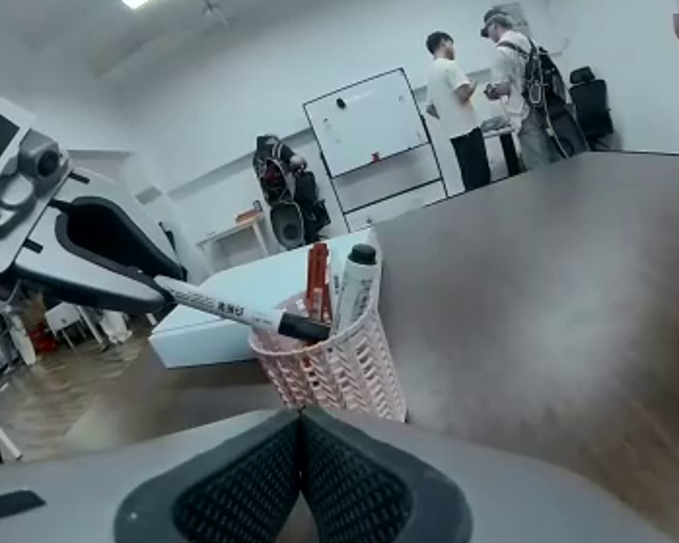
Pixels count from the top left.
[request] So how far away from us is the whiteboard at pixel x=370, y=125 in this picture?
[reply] ~3.13 m
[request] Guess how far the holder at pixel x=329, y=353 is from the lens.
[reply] ~0.15 m
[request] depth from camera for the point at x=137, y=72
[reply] ~2.89 m
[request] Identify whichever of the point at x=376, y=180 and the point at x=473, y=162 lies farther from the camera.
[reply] the point at x=376, y=180
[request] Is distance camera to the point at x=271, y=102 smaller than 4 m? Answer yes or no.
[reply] yes
